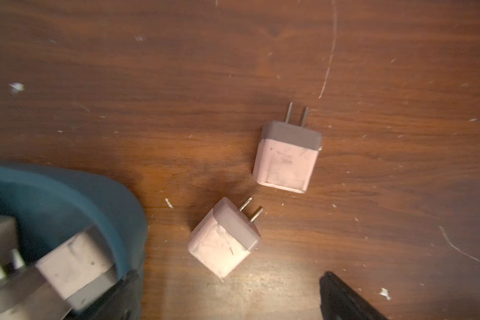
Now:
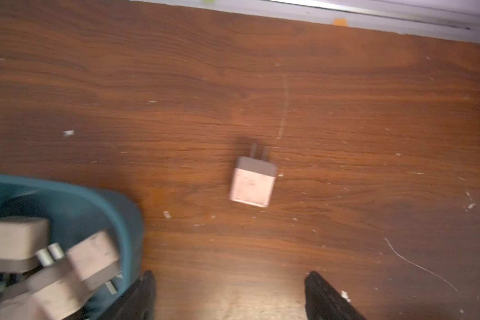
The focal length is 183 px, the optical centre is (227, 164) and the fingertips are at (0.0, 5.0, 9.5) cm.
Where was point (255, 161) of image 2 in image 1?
[295, 128]
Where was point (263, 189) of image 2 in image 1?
[303, 168]
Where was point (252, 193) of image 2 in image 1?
[287, 174]
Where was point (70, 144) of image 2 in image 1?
[21, 104]
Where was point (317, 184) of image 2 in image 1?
[366, 160]
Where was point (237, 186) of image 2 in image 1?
[266, 165]
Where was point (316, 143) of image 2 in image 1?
[370, 104]
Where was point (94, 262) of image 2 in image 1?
[77, 275]
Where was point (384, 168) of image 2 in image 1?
[452, 139]
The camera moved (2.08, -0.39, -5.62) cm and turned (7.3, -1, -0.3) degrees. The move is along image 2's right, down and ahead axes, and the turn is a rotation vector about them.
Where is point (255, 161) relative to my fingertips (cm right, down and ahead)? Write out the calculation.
Match in image 1: (295, 128)
Lens distortion: small
With the camera's turn undone = (295, 128) rotated by (-7.3, 1, 0.3) degrees = (298, 152)
Parallax in x = 298 - 255 = 43 px
Pixels from centre = 298 - 227 = 71 px
Depth = (focal length * move right - pixels from centre * move ahead) / parallax = (183 * 2.08 - 71 * (-5.62)) / 43 = (380.64 - (-399.02)) / 43 = 779.66 / 43 = 18.1 cm
Right of the camera = (x - centre x) * depth / focal length = (255 - 227) * 18.1 / 183 = 2.8 cm
Down from the camera = (y - centre y) * depth / focal length = (161 - 164) * 18.1 / 183 = -0.3 cm
Offset = (right, down, depth) - fingertips = (2.8, -0.3, 18.1) - (0.0, 5.0, 9.5) = (2.8, -5.3, 8.6) cm
Between the fingers? no
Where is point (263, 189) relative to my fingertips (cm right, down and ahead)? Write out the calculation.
Match in image 1: (303, 168)
Lens distortion: small
With the camera's turn undone = (303, 168) rotated by (-7.3, 1, 0.3) degrees = (308, 192)
Parallax in x = 308 - 263 = 45 px
Pixels from centre = 308 - 227 = 81 px
Depth = (focal length * move right - pixels from centre * move ahead) / parallax = (183 * 2.08 - 81 * (-5.62)) / 45 = (380.64 - (-455.22)) / 45 = 835.86 / 45 = 18.6 cm
Right of the camera = (x - centre x) * depth / focal length = (263 - 227) * 18.6 / 183 = 3.7 cm
Down from the camera = (y - centre y) * depth / focal length = (189 - 164) * 18.6 / 183 = 2.5 cm
Offset = (right, down, depth) - fingertips = (3.7, 2.5, 18.6) - (0.0, 5.0, 9.5) = (3.7, -2.5, 9.1) cm
Between the fingers? no
